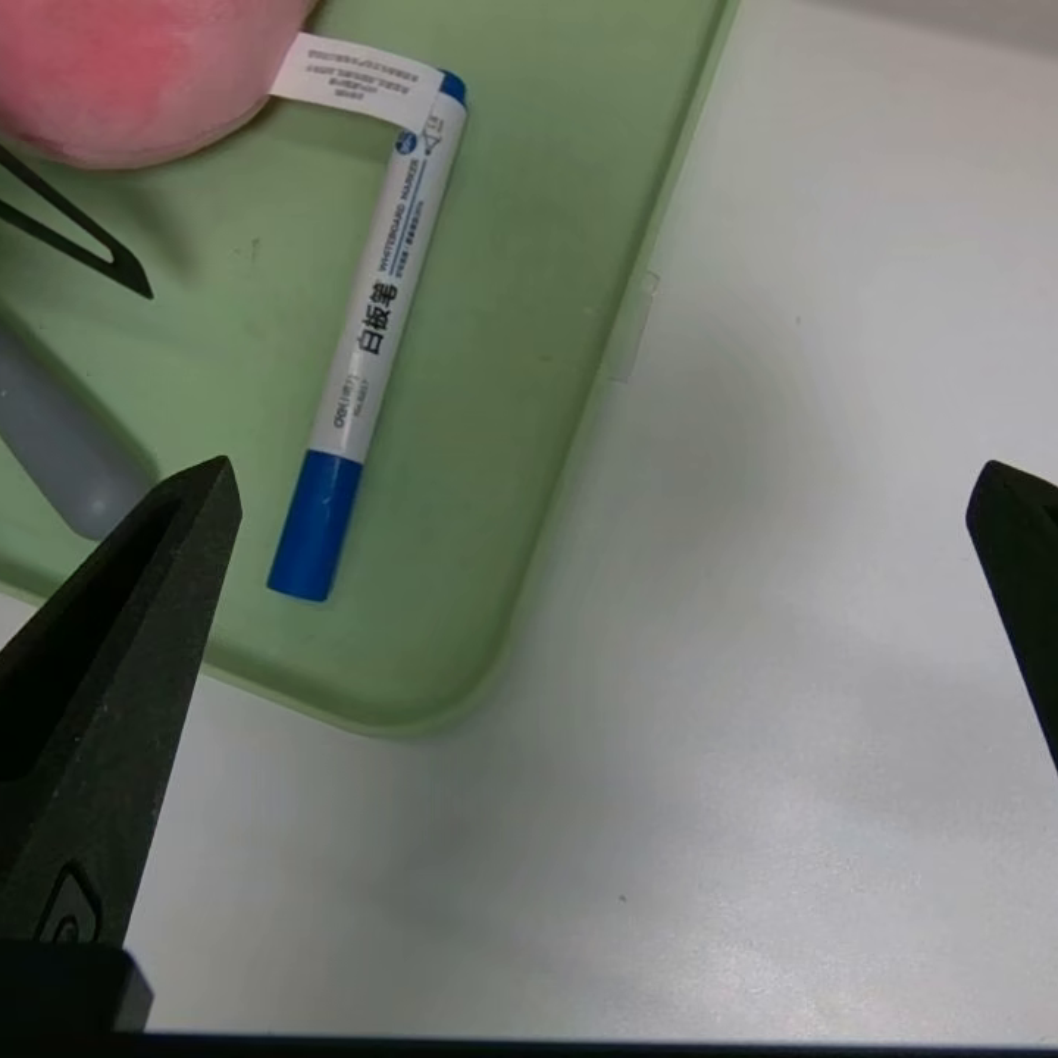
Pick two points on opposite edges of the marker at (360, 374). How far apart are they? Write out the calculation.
Physical span ≈ 14.4 cm
Edge pixels: (295, 597), (448, 74)
Apparent span = √((448 - 295)² + (597 - 74)²) = 545 px
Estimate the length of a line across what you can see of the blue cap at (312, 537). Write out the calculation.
Physical span ≈ 3.9 cm
Edge pixels: (295, 597), (337, 455)
Apparent span = √((337 - 295)² + (597 - 455)²) = 148 px
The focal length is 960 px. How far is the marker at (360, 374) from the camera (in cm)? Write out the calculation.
Distance from the camera = focal length · physical span / apparent span = 960 · 14.4 / 545 = 25.4 cm
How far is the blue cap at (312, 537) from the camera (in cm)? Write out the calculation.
Distance from the camera = focal length · physical span / apparent span = 960 · 3.9 / 148 = 25.3 cm
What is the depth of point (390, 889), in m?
0.253
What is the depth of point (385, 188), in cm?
25.2
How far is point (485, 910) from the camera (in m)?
0.250
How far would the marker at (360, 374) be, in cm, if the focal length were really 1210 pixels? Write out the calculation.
Distance from the camera = focal length · physical span / apparent span = 1210 · 14.4 / 545 = 32.0 cm
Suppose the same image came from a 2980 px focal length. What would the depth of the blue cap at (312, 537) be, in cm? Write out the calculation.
Distance from the camera = focal length · physical span / apparent span = 2980 · 3.9 / 148 = 78.5 cm
